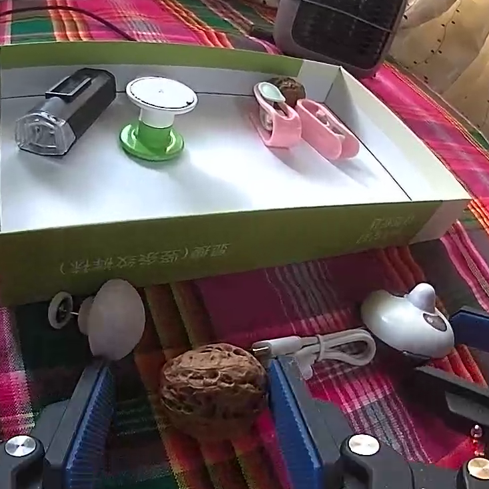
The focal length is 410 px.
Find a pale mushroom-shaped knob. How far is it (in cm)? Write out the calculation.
Location: (115, 319)
Edges: (99, 289), (130, 353)
Apparent size = sqrt((130 - 99)^2 + (353 - 289)^2) = 71 px
True size ≈ 2.1 cm
Distance from the camera = focal length * true size / apparent size = 410 * 2.1 / 71 = 12.1 cm
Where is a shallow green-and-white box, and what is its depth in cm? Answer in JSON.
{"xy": [230, 249], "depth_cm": 15.0}
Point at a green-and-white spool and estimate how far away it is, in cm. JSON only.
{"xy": [157, 117], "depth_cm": 18.4}
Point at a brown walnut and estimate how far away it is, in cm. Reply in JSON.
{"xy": [287, 87], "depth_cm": 24.7}
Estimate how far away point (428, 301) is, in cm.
14.8
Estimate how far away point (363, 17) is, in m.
0.31
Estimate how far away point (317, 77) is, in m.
0.28
